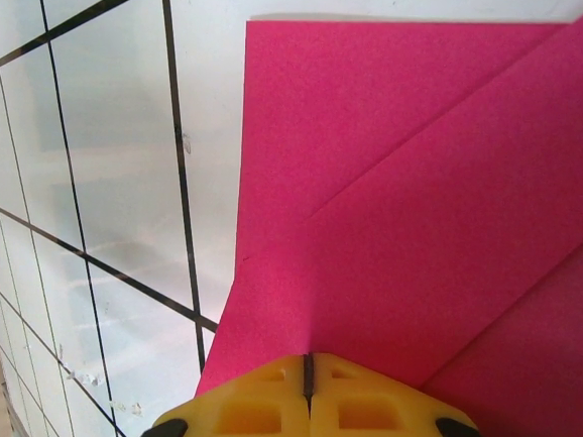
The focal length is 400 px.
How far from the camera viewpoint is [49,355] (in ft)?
1.002

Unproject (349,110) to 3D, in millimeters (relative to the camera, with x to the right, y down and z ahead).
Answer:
(11, -20, 73)

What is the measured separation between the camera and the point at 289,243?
9.0cm

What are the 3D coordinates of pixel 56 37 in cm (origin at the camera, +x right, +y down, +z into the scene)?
(-9.7, -7.5, 16.8)

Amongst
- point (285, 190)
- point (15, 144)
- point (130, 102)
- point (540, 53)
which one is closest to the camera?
point (540, 53)

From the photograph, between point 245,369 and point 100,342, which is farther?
point 100,342

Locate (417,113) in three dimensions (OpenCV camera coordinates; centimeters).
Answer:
(2.0, -1.7, 6.5)

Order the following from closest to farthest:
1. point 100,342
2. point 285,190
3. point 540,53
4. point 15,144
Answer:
point 540,53, point 285,190, point 100,342, point 15,144

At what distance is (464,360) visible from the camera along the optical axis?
66mm

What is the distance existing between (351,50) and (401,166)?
0.023 metres

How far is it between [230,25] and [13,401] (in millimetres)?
634

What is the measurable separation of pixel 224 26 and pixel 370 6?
0.132ft

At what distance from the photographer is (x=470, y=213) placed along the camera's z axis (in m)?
0.061

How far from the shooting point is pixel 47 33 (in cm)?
17.4

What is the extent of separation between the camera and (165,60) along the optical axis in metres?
0.114

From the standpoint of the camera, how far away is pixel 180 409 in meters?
0.067

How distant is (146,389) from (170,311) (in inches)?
2.24

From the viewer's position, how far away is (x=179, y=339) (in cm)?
14.3

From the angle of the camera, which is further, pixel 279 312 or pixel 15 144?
pixel 15 144

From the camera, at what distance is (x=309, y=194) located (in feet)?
0.276

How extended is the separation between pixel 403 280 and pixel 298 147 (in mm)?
34

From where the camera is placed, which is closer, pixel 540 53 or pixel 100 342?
pixel 540 53

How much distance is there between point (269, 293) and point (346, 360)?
0.082 ft
